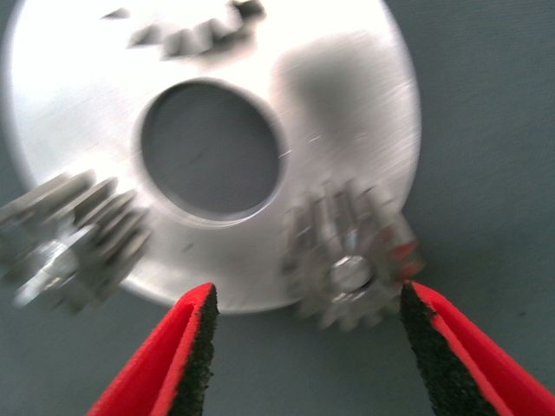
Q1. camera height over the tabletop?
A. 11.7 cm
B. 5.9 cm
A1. A

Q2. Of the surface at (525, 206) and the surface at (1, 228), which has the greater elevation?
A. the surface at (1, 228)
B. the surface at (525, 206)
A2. A

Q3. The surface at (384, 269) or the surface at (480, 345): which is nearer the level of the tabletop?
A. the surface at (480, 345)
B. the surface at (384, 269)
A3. B

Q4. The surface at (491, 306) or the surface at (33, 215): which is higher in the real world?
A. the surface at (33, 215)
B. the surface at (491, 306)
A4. A

